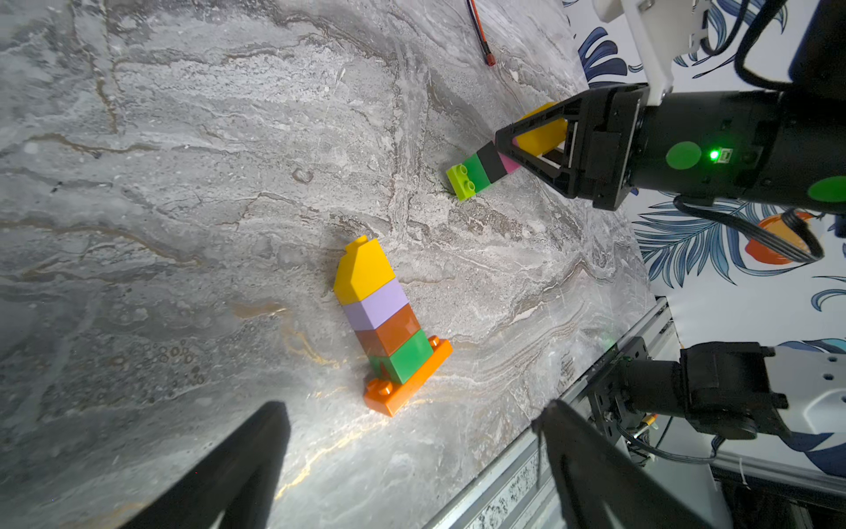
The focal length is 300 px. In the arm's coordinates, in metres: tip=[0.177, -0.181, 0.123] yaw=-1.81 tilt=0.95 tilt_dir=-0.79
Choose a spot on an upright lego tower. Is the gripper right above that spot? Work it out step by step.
Upright lego tower: pixel (379, 320)
Spot straight below the gripper: (306, 384)
Gap right in the image ≈ 0.034 m
Gap up in the image ≈ 0.037 m
Image right, in the arm's axes = (cos(yaw), sin(yaw)) = (cos(-1.81), sin(-1.81)) = (-0.237, -0.972)
Image up, in the arm's axes = (-sin(yaw), cos(yaw)) = (0.972, -0.237)
Move = gap right × image right + gap up × image up = 0.034 × (-0.237, -0.972) + 0.037 × (0.972, -0.237) = (0.028, -0.042) m
Goal = tip + move = (0.177, -0.181) + (0.028, -0.042) = (0.205, -0.223) m
Distance to move = √(0.028² + (-0.042)²) = 0.050 m
Lined up (within 0.02 m)? 0.050 ≥ 0.02, so no
